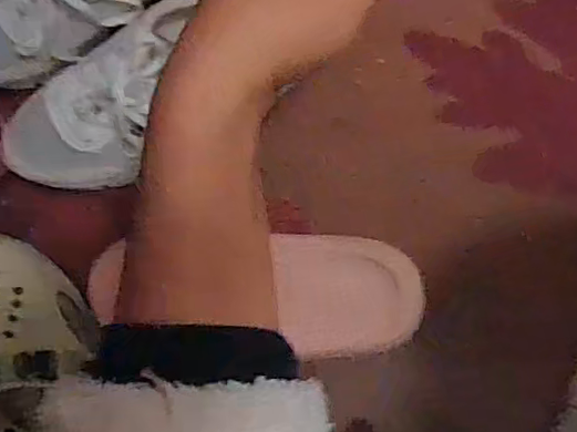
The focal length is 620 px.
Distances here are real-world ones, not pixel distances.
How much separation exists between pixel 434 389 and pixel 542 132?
21.3cm

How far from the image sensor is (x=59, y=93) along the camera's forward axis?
0.466m

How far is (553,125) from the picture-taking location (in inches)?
18.32

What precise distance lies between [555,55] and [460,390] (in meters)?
0.265

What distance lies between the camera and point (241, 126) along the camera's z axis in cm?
20.8

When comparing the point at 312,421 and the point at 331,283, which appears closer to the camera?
the point at 312,421

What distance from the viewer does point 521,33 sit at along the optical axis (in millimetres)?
460

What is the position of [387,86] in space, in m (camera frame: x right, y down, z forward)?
(0.078, -0.102, 0.480)

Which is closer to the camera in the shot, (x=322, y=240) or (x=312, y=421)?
(x=312, y=421)

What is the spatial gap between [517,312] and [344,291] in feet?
0.459

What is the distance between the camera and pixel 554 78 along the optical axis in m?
0.460

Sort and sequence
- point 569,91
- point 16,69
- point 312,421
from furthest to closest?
point 16,69 → point 569,91 → point 312,421

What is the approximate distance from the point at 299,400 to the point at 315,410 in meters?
0.011

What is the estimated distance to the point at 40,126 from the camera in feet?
1.536

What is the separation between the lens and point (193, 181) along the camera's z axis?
0.194 m

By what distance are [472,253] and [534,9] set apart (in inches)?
7.66

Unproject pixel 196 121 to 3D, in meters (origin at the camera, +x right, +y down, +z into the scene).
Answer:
(-0.029, -0.030, 0.195)

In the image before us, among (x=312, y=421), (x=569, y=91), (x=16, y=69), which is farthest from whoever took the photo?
(x=16, y=69)

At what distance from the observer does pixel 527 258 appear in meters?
0.480

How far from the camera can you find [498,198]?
1.581 feet

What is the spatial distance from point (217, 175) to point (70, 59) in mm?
331

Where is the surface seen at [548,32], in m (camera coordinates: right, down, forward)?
(0.200, -0.140, 0.456)

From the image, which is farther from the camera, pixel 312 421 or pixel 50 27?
pixel 50 27
